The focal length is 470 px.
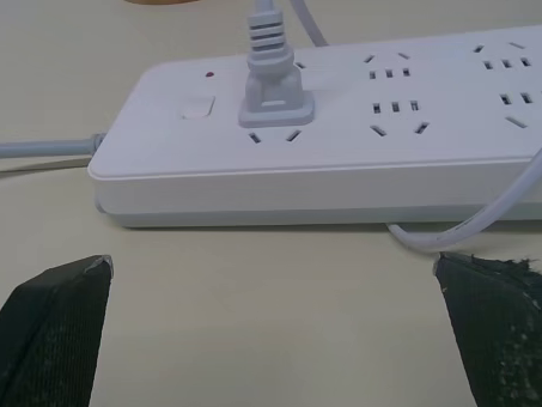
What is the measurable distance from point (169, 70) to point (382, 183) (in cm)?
12.8

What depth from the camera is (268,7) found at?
0.167m

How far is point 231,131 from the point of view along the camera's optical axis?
181 millimetres

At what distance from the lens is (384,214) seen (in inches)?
6.69

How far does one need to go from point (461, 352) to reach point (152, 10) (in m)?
0.383

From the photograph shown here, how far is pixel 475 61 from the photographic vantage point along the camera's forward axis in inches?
7.99

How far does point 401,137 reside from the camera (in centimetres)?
16.8

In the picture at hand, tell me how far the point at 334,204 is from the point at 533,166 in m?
0.061

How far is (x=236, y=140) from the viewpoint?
6.90 inches

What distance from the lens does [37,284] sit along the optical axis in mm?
73

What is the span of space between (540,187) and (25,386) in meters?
0.158

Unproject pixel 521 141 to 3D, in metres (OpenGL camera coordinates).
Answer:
(0.081, 0.020, -0.159)

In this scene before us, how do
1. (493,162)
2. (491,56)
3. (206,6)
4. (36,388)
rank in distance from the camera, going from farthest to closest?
(206,6), (491,56), (493,162), (36,388)

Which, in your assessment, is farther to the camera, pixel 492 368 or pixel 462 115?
pixel 462 115

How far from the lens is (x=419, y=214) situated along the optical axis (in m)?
0.168

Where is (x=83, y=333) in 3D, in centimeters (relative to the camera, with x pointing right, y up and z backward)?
(-3.3, -2.3, -8.0)

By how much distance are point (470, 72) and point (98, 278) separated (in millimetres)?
170

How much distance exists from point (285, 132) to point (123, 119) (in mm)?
78

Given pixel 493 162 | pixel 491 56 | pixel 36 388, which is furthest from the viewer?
pixel 491 56

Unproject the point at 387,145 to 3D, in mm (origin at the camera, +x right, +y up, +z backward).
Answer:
(39, 19, -162)

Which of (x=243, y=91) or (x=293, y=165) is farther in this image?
(x=243, y=91)

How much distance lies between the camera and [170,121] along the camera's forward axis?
19.4cm
